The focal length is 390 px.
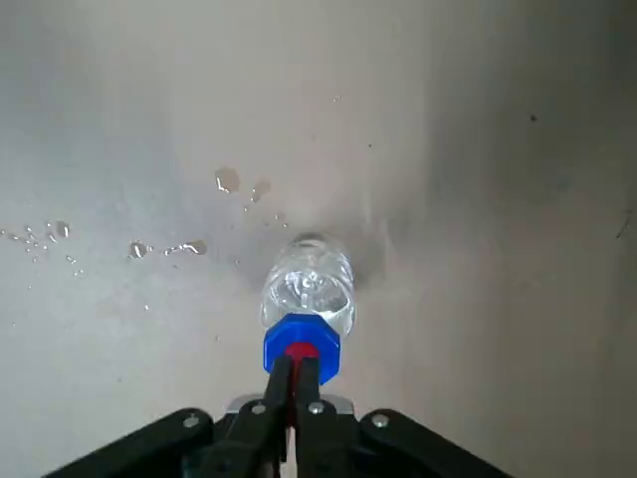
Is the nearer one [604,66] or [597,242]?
[604,66]

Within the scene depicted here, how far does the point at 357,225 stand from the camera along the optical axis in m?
0.265

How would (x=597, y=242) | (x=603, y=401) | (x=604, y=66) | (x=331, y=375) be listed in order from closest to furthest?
(x=331, y=375) → (x=604, y=66) → (x=597, y=242) → (x=603, y=401)

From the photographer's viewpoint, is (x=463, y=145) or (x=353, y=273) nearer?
(x=463, y=145)

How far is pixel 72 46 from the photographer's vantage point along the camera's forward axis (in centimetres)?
24.4

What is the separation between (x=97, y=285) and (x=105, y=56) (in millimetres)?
160

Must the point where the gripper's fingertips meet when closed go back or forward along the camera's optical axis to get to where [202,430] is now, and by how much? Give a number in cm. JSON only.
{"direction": "back", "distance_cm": 5.4}

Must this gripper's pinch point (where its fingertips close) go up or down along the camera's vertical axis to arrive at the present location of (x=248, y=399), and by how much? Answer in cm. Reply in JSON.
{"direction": "down", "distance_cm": 7.2}

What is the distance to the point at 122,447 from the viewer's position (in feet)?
0.303

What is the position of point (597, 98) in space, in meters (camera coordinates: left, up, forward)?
(-0.172, 0.088, 0.237)

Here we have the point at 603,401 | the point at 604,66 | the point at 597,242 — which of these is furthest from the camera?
the point at 603,401

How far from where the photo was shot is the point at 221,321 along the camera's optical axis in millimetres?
290

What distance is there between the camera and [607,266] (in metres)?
0.265

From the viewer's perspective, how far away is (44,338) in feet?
0.988

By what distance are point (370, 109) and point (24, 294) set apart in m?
0.290

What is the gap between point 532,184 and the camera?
0.828 ft

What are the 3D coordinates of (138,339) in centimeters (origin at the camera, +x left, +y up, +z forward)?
(14.0, -7.6, 29.7)

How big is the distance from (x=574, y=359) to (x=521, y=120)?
0.181 m

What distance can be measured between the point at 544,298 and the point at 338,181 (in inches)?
6.65

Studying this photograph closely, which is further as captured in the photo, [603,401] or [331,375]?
[603,401]

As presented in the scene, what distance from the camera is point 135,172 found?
263 mm

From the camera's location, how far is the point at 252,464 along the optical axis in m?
0.083

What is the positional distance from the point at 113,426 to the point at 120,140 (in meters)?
0.235

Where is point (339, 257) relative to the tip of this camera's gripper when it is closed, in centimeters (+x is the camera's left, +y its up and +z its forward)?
(-2.2, 4.4, 10.0)

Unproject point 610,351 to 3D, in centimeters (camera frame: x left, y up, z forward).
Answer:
(-21.4, -8.1, 28.2)

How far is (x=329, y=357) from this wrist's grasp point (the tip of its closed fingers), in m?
0.021

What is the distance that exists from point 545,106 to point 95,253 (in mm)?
323
